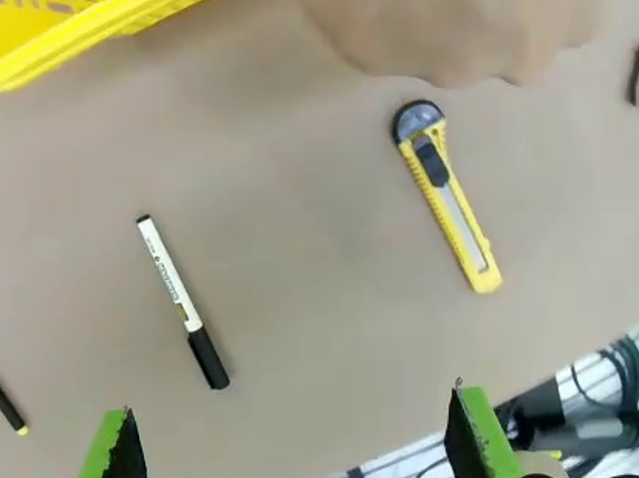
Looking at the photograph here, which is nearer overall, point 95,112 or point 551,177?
point 95,112

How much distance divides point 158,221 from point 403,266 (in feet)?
0.578

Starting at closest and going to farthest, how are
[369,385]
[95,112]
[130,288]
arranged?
[95,112], [130,288], [369,385]

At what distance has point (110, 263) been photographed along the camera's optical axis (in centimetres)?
37.6

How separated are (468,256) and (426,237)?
0.033m

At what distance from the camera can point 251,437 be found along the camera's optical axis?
42.0cm

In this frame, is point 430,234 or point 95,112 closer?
point 95,112

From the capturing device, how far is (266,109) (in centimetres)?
36.4

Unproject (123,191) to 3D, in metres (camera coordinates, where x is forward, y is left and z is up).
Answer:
(0.366, 0.134, 0.034)

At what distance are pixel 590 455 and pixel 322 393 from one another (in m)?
0.391

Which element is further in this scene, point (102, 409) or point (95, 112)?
point (102, 409)

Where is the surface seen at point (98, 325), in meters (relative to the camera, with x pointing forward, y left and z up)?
(0.385, 0.162, -0.063)

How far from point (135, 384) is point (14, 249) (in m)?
0.137

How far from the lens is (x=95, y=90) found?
1.141 ft

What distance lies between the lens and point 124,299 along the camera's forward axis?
38.3cm

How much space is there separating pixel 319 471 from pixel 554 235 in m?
0.266

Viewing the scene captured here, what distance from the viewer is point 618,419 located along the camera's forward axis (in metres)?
0.591

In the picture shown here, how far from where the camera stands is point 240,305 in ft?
1.291

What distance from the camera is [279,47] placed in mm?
356

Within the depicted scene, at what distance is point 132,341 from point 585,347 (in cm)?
36.9

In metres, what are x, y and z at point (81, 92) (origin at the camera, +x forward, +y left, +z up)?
(0.347, 0.160, 0.102)

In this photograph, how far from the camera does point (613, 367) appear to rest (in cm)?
61.4

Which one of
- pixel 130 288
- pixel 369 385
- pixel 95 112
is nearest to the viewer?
pixel 95 112
